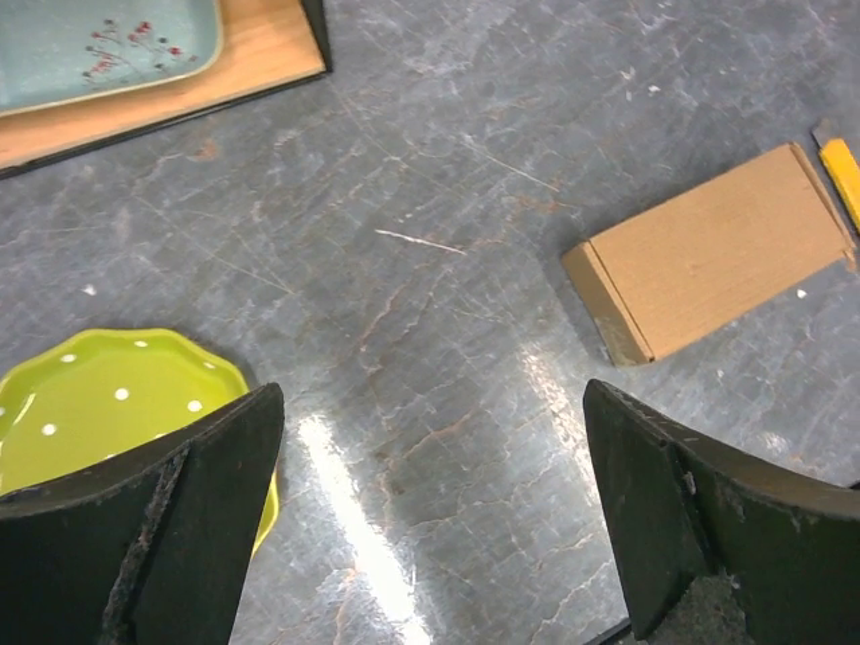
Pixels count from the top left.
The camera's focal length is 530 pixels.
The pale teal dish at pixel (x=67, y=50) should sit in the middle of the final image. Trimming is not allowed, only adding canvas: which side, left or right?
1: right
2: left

2

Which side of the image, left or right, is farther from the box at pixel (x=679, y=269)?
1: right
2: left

2

